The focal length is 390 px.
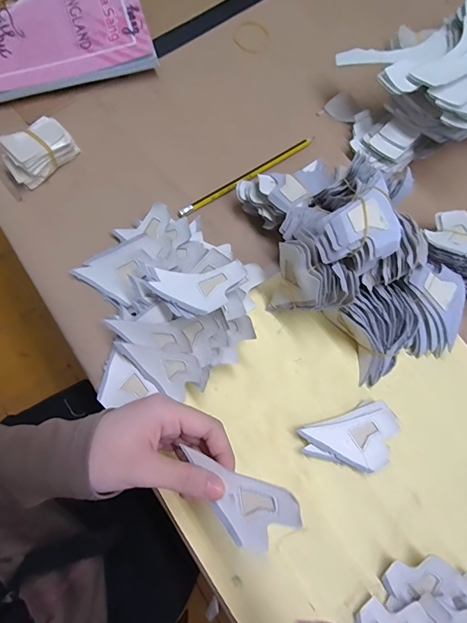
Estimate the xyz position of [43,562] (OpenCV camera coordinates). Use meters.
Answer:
(-0.172, 0.228, 0.356)

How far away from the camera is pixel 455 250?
0.354m

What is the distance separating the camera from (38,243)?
403 mm

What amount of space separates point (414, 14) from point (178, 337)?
504 millimetres

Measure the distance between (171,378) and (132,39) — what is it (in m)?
0.369

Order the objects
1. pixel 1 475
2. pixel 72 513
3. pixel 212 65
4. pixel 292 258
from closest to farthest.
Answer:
pixel 1 475, pixel 292 258, pixel 72 513, pixel 212 65

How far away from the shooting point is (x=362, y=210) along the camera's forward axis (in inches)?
11.60

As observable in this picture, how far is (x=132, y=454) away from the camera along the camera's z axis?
24.6 cm

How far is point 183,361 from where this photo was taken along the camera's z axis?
1.102ft

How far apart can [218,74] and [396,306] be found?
0.339m

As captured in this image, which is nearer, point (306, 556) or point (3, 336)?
point (306, 556)

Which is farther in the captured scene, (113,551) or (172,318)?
(113,551)

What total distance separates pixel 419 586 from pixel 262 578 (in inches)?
4.98

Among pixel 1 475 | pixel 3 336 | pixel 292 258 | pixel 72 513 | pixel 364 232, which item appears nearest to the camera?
pixel 1 475

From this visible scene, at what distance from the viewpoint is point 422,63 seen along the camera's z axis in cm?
36.9

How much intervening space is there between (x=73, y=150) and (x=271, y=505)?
38.8 centimetres

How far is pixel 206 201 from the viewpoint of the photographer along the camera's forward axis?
411mm

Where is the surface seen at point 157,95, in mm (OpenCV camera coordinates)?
(-87, -248, 451)

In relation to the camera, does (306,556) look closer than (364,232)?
No

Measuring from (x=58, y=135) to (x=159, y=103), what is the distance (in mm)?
124

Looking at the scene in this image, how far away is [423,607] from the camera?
308 millimetres

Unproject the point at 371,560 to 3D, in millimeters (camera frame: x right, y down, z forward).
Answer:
(117, 212, 333)

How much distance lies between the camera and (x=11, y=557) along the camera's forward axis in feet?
1.178
